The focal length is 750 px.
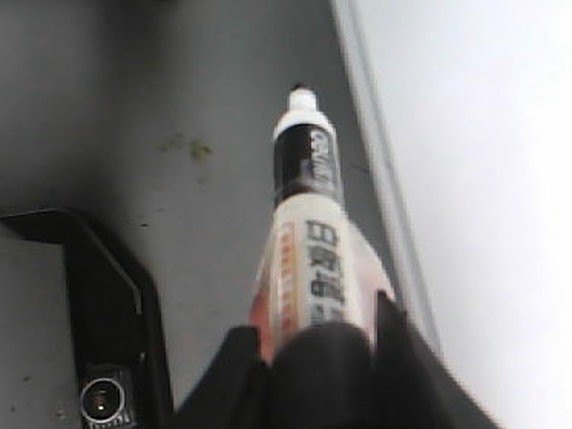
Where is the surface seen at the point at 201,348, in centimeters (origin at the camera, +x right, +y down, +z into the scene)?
(-12.0, 19.0, 109.3)

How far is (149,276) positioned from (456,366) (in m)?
0.736

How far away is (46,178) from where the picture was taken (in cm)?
113.9

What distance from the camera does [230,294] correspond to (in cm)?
111.4

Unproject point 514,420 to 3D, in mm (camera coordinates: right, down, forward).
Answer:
(119, 107, 397)

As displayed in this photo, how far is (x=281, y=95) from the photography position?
1197mm

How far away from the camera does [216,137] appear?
117.6 centimetres

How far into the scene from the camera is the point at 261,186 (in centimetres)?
115.9

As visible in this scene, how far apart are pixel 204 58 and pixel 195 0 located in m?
0.104

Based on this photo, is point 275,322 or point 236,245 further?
point 236,245

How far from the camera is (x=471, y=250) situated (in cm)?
41.6

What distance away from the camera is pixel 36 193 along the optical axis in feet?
3.716

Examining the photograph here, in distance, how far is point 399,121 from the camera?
0.457 meters

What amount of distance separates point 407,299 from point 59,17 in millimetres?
932

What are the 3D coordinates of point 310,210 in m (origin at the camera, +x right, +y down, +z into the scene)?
(0.004, -0.001, 0.135)

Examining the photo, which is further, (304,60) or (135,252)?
(304,60)

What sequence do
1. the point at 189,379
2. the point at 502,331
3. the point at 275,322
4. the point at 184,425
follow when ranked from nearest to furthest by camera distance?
the point at 184,425
the point at 275,322
the point at 502,331
the point at 189,379

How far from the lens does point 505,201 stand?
0.397 meters

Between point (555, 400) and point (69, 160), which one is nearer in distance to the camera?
point (555, 400)

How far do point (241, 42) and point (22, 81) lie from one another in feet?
1.127

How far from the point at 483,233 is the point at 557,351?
72 mm

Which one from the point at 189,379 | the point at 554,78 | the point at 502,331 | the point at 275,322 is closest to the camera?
the point at 275,322

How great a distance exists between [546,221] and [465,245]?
0.180ft
